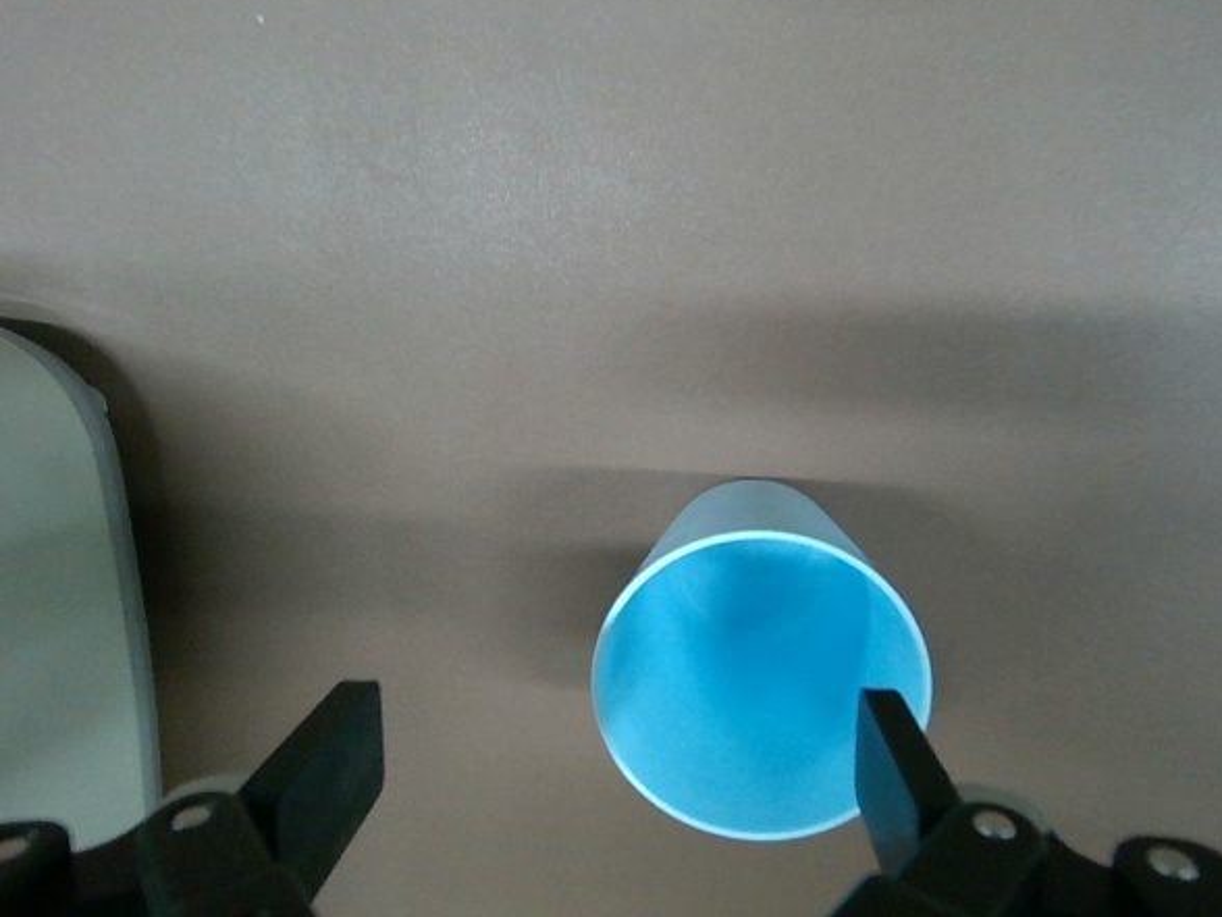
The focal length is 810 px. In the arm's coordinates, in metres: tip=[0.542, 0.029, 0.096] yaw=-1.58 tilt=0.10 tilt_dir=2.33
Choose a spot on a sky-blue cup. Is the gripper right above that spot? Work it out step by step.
Sky-blue cup: at (740, 645)
Where the gripper would land: (650, 618)
Gap right in the image ≈ 0.024 m
Gap up in the image ≈ -0.023 m
Image right, in the arm's axes = (cos(yaw), sin(yaw)) = (cos(-1.58), sin(-1.58)) = (-0.009, -1.000)
Image up, in the arm's axes = (-sin(yaw), cos(yaw)) = (1.000, -0.009)
Move = gap right * image right + gap up * image up = 0.024 * (-0.009, -1.000) + (-0.023) * (1.000, -0.009) = (-0.023, -0.024) m
Target = tip + move = (0.542, 0.029) + (-0.023, -0.024) = (0.519, 0.005) m
Distance to move = sqrt((-0.023)^2 + (-0.024)^2) = 0.033 m
Lined up (within 0.02 m)? 0.033 >= 0.02, so no
